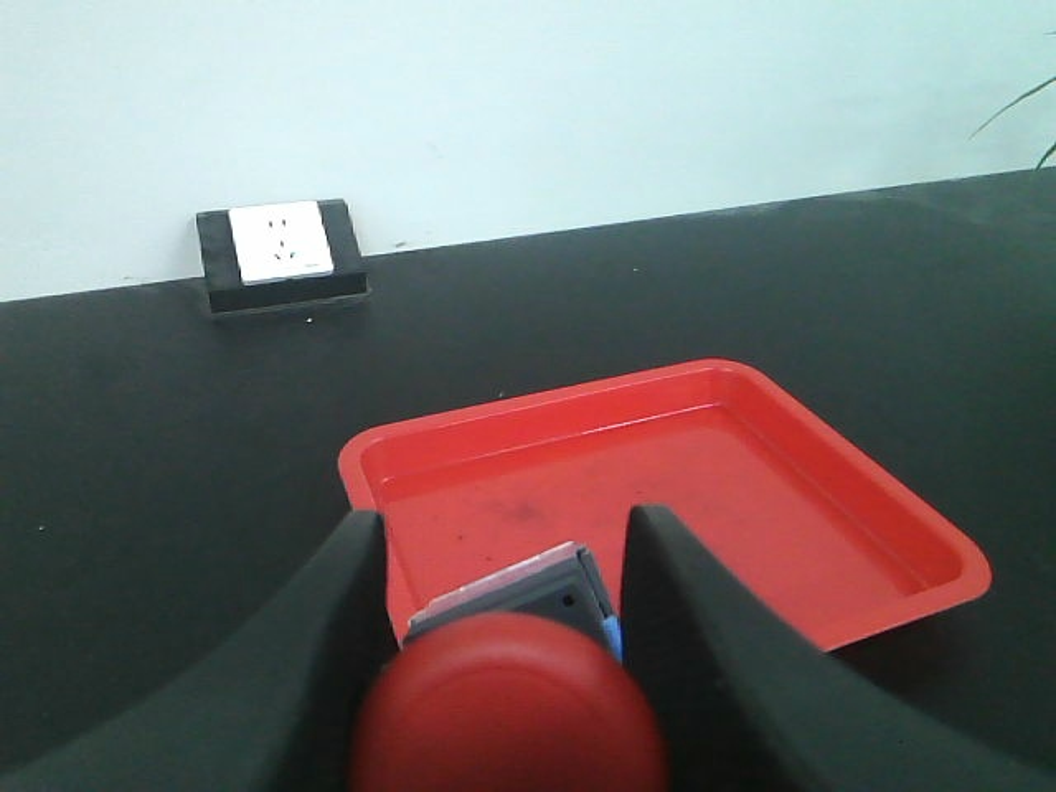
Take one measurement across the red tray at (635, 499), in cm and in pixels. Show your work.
Real span: about 35.9 cm
Endpoints: (349, 491), (934, 509)
Span in the image = sqrt((934 - 349)^2 + (509 - 491)^2) = 585 px
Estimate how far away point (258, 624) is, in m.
0.085
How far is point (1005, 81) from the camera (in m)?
1.106
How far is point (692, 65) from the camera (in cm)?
92.3
